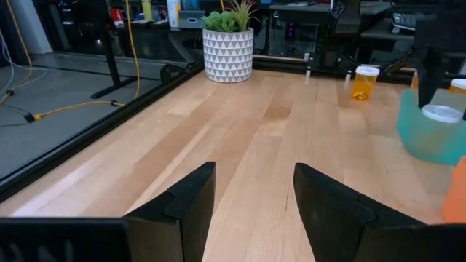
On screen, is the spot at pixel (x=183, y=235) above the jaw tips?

No.

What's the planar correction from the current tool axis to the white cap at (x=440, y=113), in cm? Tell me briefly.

Move 27.1 centimetres right and 2.7 centimetres down.

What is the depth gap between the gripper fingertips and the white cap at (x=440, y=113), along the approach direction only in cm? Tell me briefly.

About 21.5 centimetres along the axis.

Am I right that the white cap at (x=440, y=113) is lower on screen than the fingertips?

No.

